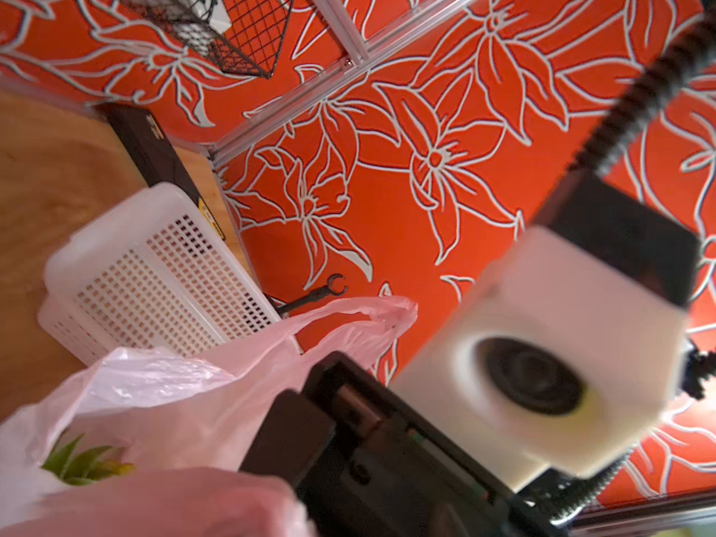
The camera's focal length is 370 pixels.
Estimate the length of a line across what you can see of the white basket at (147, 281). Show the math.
Physical span ≈ 25.0 cm
Edges: (71, 351), (223, 243)
Span in pixels = √((223 - 71)² + (351 - 243)²) = 186 px
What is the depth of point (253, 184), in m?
0.90
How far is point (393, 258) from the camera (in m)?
0.83
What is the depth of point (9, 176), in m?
0.44
